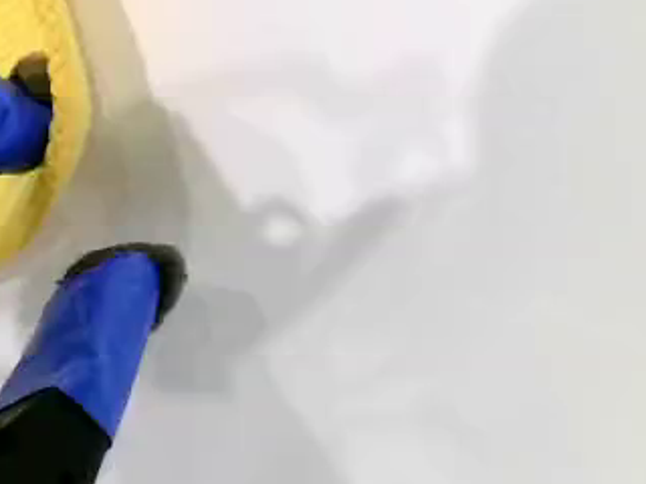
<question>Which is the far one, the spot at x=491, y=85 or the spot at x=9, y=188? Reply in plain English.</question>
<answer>Probably the spot at x=9, y=188.</answer>
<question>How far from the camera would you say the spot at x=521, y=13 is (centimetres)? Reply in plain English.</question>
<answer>Maybe 13.6 cm.</answer>
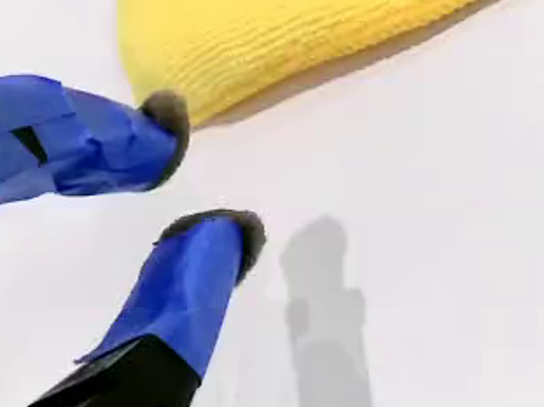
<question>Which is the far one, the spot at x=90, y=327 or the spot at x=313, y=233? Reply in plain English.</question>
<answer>Probably the spot at x=90, y=327.</answer>
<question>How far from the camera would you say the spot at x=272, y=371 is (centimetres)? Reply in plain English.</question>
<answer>Maybe 19.0 cm.</answer>
